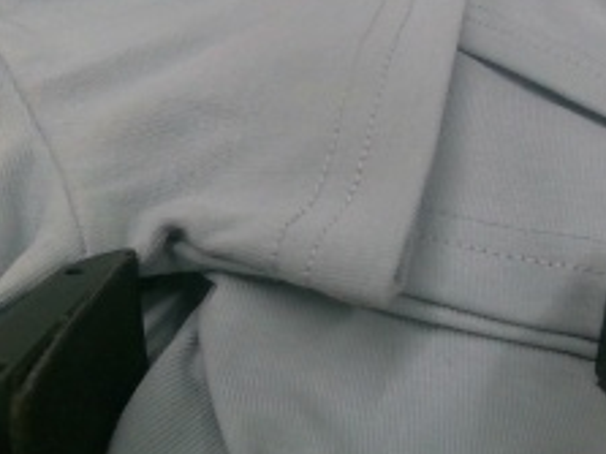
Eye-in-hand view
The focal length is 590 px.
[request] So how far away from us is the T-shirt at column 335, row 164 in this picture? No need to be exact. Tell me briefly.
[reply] Estimated at 9 centimetres.
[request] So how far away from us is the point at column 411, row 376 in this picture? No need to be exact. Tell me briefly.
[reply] Estimated at 8 centimetres.
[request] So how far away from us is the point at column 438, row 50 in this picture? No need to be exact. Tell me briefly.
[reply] Estimated at 11 centimetres.
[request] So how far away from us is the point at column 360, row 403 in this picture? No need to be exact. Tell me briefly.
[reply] Estimated at 8 centimetres.
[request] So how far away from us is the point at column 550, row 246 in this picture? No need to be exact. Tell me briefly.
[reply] Estimated at 9 centimetres.
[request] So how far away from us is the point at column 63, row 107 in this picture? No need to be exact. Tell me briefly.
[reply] Estimated at 11 centimetres.
